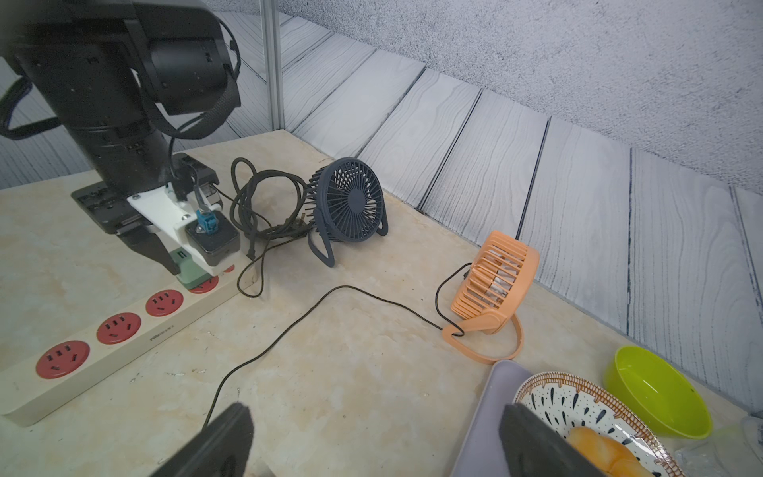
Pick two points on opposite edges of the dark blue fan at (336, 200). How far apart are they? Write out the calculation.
Physical size ≈ 12.1 cm
Opposite edges: (318, 170), (360, 241)
Size in pixels = √((360 - 318)² + (241 - 170)²) = 82 px
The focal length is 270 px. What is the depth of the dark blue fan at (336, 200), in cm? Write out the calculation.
Depth = focal length · physical size / size in pixels = 270 · 12.1 / 82 = 39.8 cm
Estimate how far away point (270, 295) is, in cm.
38.3
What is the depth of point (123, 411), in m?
0.265
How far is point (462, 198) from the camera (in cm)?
55.6
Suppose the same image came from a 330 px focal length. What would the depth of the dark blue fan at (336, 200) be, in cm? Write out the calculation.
Depth = focal length · physical size / size in pixels = 330 · 12.1 / 82 = 48.7 cm
